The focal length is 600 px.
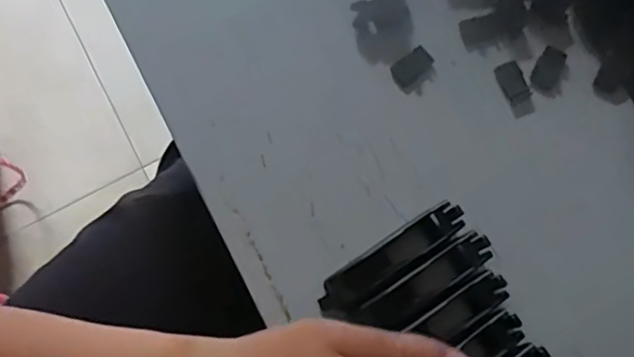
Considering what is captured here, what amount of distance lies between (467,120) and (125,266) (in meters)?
0.288

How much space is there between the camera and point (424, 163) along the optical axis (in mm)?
292

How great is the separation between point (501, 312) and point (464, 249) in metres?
0.032

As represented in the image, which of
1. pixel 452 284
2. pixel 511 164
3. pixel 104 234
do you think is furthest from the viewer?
pixel 104 234

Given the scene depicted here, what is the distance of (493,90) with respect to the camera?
304mm

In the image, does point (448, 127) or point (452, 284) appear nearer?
point (452, 284)

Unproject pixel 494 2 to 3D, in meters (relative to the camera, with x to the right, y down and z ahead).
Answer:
(0.092, -0.091, 0.312)

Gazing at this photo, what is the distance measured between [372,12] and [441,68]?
0.149ft

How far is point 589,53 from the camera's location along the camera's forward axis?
30.5 centimetres

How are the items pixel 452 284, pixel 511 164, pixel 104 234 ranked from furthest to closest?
pixel 104 234
pixel 511 164
pixel 452 284

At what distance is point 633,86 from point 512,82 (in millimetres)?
59

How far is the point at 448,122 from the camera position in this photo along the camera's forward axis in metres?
0.298

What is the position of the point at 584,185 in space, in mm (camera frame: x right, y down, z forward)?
(132, 4, 299)

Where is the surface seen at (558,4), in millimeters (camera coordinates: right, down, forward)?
(123, -89, 308)

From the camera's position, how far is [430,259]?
0.271 meters

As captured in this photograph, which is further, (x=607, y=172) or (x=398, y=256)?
(x=607, y=172)

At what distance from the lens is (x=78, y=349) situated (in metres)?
0.278

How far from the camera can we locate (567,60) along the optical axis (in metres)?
0.305

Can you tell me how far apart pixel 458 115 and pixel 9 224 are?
0.764 meters

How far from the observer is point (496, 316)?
0.878ft

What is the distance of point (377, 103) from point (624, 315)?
155mm

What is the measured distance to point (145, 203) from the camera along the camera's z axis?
43.7 cm

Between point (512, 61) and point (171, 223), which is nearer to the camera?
point (512, 61)
